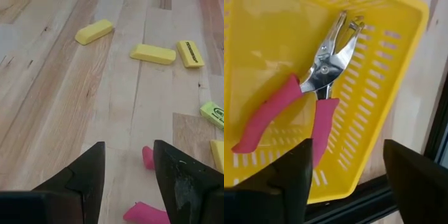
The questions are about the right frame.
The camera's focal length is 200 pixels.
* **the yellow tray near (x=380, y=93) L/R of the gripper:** right
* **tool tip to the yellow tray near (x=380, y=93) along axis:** 4.3cm
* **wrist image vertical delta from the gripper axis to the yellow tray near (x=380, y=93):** up: 1.8cm
